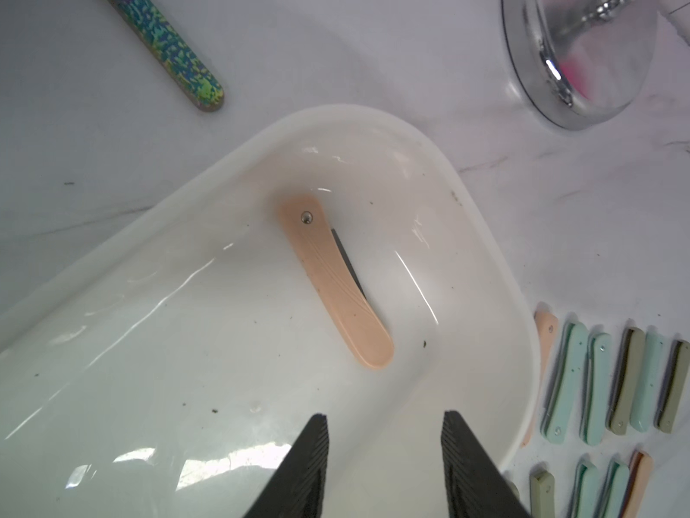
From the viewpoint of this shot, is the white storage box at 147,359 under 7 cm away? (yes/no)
No.
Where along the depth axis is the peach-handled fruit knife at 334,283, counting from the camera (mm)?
The estimated depth of the peach-handled fruit knife at 334,283 from the camera is 155 mm.
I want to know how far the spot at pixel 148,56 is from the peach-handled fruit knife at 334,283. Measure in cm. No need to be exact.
distance from the spot at pixel 148,56 to the peach-handled fruit knife at 334,283 is roughly 12 cm
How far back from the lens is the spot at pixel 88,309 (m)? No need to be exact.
The distance from the camera to the spot at pixel 88,309 is 0.13 m.
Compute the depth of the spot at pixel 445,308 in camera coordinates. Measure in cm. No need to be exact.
The spot at pixel 445,308 lies at roughly 18 cm from the camera.
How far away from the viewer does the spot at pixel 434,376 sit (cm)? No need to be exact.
The distance from the camera to the spot at pixel 434,376 is 19 cm.
